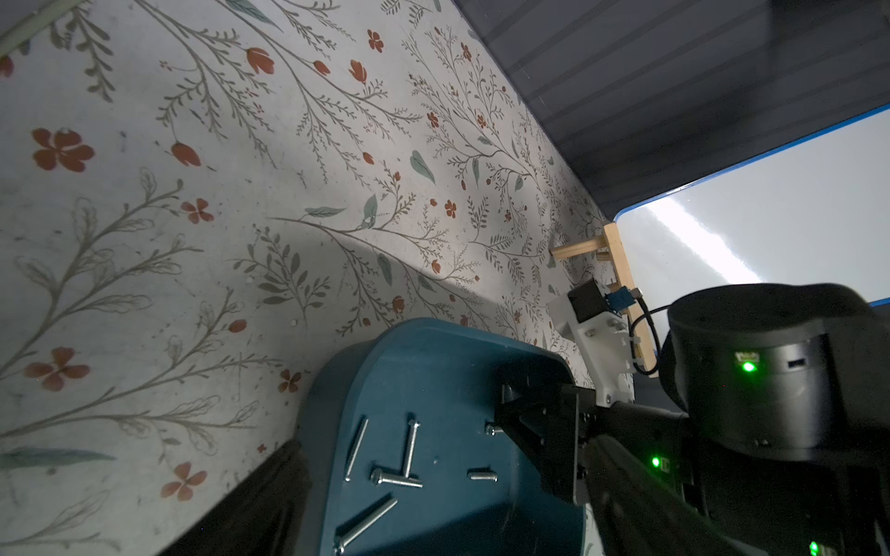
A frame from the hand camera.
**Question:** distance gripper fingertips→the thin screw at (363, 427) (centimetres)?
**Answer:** 11.1 cm

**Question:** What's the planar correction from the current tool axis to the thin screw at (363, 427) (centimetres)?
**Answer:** left by 4.9 cm / down by 7.3 cm

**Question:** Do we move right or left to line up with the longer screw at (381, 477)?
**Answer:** left

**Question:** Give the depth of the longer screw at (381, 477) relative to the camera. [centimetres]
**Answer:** 19.1 cm

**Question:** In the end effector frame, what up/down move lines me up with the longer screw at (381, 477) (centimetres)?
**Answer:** down by 10.1 cm

